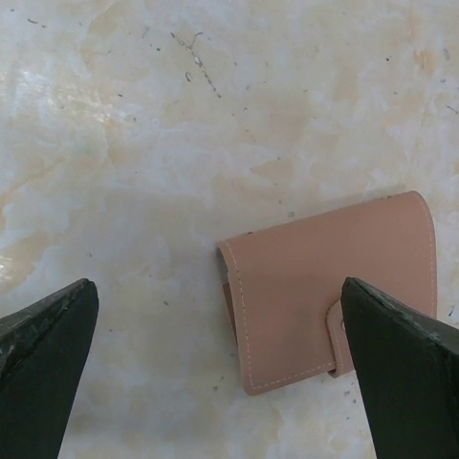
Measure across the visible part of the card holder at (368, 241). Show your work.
Actual size: about 7.2 cm
Edges: (317, 216), (352, 366)
Size in pixels = sqrt((352 - 317)^2 + (366 - 216)^2) = 154 px
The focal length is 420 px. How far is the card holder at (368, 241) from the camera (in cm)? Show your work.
Distance = focal length * actual size / size in pixels = 420 * 7.2 / 154 = 19.6 cm
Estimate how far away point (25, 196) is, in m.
0.163
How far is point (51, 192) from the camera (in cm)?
16.5
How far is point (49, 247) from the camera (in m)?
0.168
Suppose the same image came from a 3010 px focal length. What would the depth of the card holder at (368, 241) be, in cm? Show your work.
Distance = focal length * actual size / size in pixels = 3010 * 7.2 / 154 = 140.7 cm
